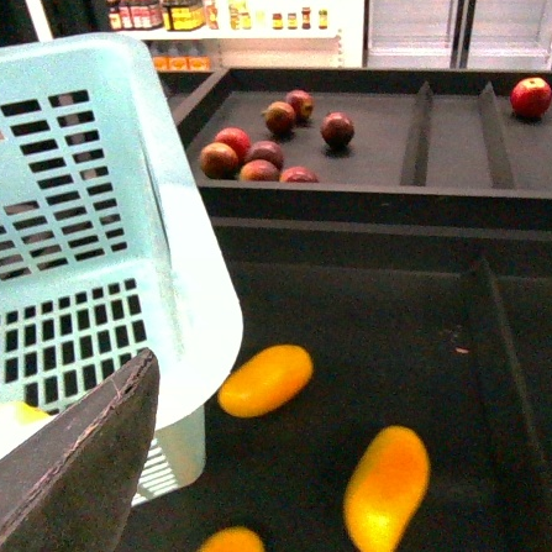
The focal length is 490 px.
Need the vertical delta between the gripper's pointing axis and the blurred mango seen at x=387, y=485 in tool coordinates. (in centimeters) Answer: Down by 33.1 cm
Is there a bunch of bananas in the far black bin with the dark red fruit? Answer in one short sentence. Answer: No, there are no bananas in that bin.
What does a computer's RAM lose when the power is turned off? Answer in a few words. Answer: Its stored data
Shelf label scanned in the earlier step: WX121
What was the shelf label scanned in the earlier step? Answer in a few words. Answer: WX121
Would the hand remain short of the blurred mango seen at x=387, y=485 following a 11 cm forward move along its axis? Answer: Yes
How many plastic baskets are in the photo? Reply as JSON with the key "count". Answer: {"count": 1}
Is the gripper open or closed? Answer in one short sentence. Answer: I can't tell, because only one dark part that may belong to the gripper is in view.
